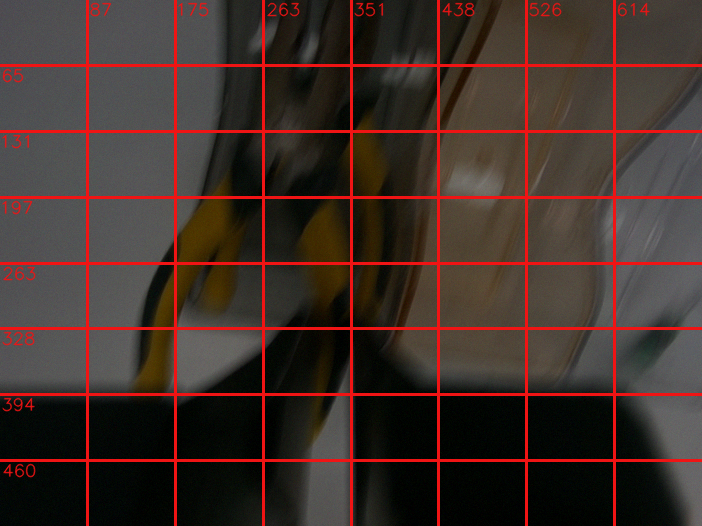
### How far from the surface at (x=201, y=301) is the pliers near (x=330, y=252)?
Around 5.8 cm

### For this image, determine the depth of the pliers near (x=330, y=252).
Around 12.7 cm

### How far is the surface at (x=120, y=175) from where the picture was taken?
Around 20.2 cm

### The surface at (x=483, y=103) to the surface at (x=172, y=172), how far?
Around 15.3 cm

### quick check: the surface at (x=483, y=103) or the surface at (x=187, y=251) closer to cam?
The surface at (x=187, y=251)

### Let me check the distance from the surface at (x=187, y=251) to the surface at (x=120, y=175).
Around 9.9 cm

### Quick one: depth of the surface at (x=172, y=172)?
Around 20.4 cm

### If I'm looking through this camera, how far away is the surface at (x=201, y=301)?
Around 15.5 cm

